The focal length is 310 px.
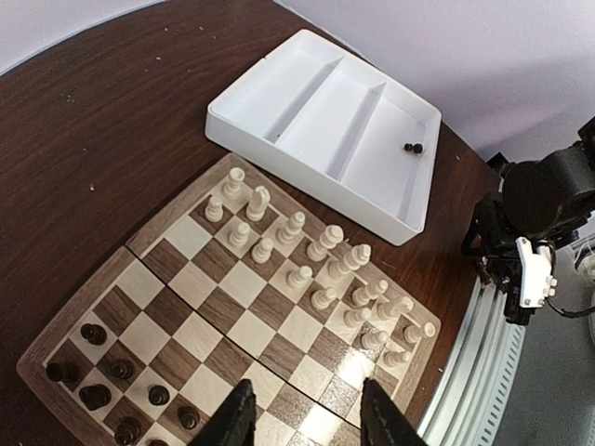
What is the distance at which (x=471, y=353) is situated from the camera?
1.088 ft

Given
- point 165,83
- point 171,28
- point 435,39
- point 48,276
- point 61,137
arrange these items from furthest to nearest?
point 435,39 > point 171,28 > point 165,83 > point 61,137 > point 48,276

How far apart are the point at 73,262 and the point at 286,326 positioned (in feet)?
0.658

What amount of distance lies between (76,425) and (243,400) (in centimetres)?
19.6

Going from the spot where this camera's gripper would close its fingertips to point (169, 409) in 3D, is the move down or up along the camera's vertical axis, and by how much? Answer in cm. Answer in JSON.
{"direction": "down", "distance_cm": 7.8}

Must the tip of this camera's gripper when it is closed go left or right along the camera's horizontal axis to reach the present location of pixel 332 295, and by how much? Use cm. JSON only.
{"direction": "right", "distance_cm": 2.0}

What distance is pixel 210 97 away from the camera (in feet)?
1.185

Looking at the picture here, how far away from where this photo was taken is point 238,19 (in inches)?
18.31

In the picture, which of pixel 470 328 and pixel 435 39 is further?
pixel 435 39

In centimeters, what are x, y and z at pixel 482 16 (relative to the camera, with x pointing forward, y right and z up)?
(40.6, 31.5, 38.6)

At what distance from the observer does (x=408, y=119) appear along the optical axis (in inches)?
18.93

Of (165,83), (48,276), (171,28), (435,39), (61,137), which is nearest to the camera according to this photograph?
(48,276)

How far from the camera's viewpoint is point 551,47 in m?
0.366

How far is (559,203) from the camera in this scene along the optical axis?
0.173m

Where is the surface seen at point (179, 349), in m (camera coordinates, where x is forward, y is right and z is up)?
(0.213, -0.095, -0.089)

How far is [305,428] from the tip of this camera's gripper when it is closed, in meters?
0.162

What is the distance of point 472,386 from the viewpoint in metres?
0.312

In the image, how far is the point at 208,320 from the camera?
230 millimetres

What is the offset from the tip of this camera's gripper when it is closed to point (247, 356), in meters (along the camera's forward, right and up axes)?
(0.136, -0.046, -0.044)

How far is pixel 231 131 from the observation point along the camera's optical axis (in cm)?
30.9

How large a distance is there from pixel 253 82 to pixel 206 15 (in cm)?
22.8

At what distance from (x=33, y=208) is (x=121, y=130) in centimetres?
13.1

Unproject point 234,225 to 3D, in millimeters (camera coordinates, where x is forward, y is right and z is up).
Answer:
(273, -63, 6)

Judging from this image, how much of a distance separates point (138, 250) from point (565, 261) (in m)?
0.745

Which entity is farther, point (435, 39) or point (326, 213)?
point (435, 39)

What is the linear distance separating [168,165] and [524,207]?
335 millimetres
